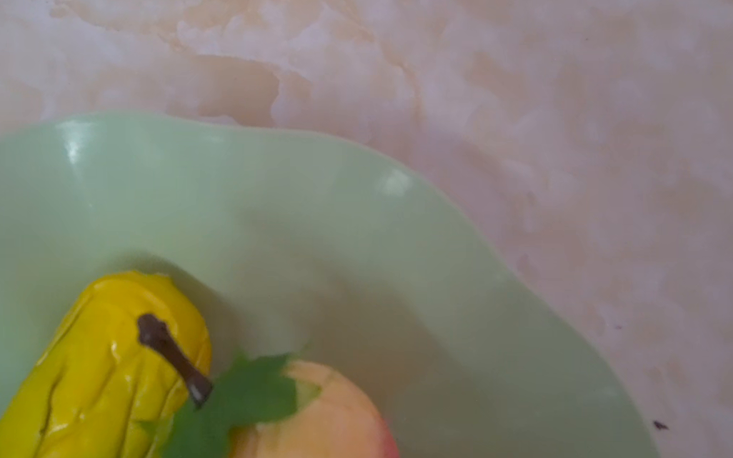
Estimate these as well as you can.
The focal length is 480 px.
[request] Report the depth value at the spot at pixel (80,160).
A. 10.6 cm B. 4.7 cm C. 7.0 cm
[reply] A. 10.6 cm
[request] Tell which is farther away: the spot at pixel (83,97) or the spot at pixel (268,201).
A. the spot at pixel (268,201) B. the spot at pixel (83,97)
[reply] B. the spot at pixel (83,97)
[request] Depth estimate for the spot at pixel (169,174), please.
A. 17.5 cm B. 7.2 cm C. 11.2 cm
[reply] C. 11.2 cm
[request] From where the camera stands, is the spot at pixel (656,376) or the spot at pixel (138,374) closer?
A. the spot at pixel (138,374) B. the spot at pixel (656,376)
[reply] A. the spot at pixel (138,374)
